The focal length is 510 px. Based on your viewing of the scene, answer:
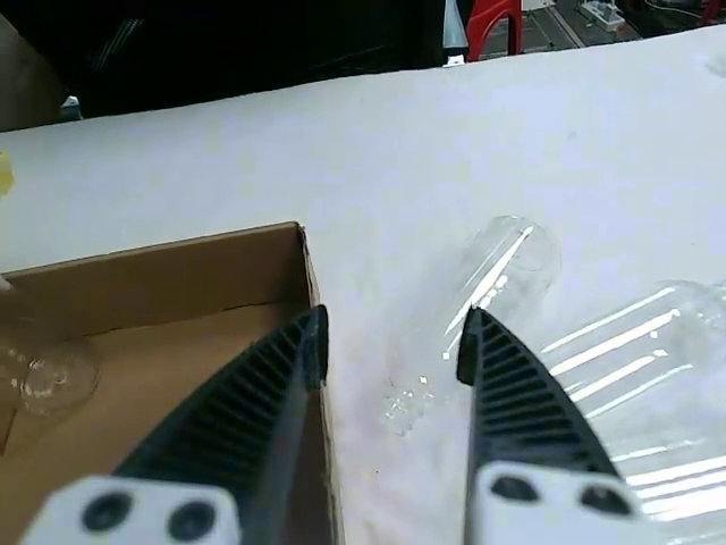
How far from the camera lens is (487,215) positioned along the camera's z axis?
320 millimetres

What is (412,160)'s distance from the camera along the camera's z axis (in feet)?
1.194

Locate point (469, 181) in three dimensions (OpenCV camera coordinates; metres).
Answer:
(0.064, -0.062, 0.343)

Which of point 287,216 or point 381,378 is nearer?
point 381,378

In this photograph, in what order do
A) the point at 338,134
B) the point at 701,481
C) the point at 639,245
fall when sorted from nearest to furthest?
the point at 701,481 < the point at 639,245 < the point at 338,134

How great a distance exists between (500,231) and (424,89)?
178 millimetres

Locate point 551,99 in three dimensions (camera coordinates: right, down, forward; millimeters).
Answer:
(139, -135, 401)

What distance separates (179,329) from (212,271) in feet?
0.154

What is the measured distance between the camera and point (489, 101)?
1.334 feet

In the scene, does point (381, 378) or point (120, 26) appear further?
point (120, 26)

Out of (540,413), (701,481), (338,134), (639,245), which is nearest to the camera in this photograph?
(540,413)

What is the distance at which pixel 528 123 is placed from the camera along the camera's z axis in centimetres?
38.2

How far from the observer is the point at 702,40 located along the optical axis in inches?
17.56

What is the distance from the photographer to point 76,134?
0.434 metres

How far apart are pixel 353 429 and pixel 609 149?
0.260 metres

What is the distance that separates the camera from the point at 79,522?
2.70 inches

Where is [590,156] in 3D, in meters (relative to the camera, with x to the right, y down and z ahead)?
(0.147, -0.079, 0.348)

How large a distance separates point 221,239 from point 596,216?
0.715ft

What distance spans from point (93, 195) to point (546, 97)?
0.350m

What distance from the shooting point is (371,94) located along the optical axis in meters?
0.430

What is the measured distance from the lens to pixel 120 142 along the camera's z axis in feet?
1.372

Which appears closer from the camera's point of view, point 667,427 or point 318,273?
point 667,427

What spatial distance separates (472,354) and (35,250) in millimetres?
330
